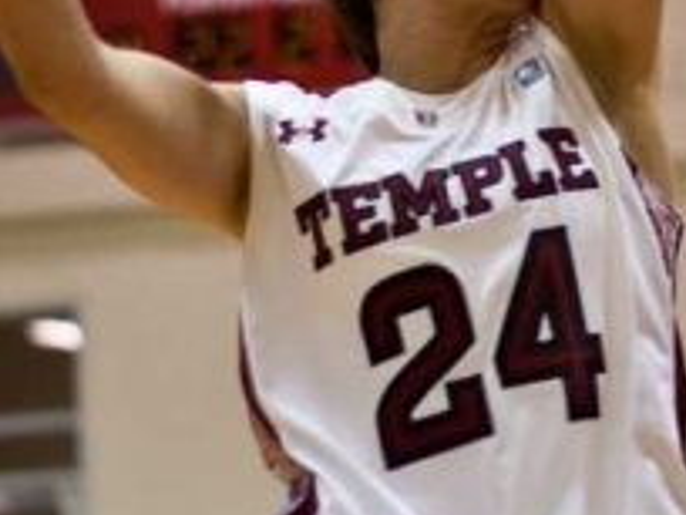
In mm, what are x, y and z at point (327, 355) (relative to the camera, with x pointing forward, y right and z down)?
(3820, -17, 114)

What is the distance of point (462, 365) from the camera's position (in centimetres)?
373

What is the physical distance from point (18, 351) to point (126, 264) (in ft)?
2.60

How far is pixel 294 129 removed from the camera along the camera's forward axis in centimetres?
395

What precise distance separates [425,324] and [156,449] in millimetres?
12354

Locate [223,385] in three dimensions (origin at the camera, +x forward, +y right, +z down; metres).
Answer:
(16.01, -0.58, 0.62)

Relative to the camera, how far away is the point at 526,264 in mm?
3767

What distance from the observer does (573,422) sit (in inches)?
147

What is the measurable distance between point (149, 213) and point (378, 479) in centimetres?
1253

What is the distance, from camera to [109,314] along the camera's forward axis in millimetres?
16225

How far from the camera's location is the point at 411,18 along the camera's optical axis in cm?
406

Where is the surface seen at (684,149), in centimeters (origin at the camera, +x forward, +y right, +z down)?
(1540, 162, -51)

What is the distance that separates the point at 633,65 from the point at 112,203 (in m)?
12.2

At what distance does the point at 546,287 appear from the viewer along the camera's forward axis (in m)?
3.76

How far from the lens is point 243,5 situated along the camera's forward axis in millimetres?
15660

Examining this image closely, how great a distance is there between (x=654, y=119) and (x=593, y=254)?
314 mm

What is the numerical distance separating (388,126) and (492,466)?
1.55 feet

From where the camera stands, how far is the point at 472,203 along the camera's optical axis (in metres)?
3.79
